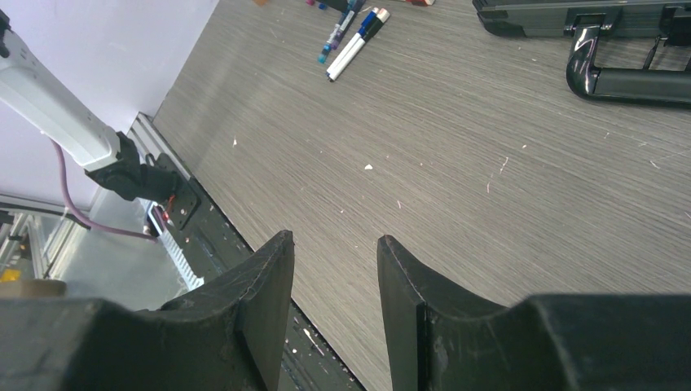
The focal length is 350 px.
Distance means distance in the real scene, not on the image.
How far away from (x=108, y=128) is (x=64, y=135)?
2.48 inches

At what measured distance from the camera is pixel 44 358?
0.031 m

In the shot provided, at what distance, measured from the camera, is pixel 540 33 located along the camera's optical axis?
0.336 meters

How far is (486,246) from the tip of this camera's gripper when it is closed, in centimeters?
23.1

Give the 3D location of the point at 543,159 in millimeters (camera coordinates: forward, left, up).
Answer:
(320, -185, 37)

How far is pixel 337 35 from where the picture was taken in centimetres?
51.0

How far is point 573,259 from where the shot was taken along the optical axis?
0.951 feet

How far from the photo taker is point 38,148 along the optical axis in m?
0.763

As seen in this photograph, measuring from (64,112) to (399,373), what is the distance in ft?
1.821

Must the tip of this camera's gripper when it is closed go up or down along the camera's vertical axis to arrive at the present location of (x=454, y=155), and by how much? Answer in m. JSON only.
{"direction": "up", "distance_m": 0.064}

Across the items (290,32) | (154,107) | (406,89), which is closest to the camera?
(406,89)

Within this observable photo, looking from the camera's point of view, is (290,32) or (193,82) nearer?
(290,32)

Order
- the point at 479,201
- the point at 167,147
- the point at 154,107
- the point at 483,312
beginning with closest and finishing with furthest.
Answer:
the point at 483,312 → the point at 479,201 → the point at 167,147 → the point at 154,107

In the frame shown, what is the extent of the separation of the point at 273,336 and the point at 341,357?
0.318 meters

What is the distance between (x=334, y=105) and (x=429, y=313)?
0.449 meters

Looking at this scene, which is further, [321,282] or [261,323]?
[321,282]

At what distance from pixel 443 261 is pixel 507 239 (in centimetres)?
6.3

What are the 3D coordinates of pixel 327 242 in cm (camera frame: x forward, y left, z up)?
(43.8, 1.6, -5.3)

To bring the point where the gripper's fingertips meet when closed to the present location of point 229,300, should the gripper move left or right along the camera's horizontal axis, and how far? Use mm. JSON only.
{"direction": "left", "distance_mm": 22}

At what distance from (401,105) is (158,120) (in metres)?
0.613

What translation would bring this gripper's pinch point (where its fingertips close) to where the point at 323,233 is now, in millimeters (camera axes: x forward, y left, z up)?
(295, 19, -24)

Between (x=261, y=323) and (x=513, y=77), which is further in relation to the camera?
(x=513, y=77)

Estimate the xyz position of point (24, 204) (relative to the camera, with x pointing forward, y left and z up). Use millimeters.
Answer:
(783, 711, -11)

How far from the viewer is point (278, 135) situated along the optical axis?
1.769 feet

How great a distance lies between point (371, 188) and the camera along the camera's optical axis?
421 mm

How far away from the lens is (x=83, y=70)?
0.744 metres

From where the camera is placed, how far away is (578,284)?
28.3cm
